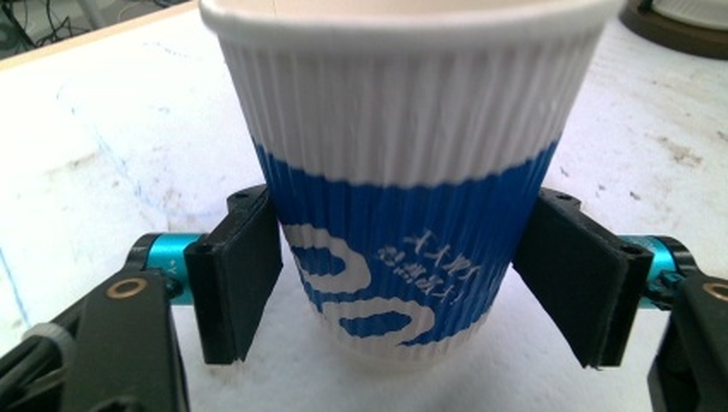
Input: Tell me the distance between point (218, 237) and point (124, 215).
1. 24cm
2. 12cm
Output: 2
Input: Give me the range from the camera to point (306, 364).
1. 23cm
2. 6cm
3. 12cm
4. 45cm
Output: 3
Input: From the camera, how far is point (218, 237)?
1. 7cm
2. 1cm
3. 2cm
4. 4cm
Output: 1
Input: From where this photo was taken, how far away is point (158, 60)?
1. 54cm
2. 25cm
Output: 2
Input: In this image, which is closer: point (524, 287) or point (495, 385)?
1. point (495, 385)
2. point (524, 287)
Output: 1
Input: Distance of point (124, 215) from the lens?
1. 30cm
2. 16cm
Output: 2
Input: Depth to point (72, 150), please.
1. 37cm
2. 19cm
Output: 2
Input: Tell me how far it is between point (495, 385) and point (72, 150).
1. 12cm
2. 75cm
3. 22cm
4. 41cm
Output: 3
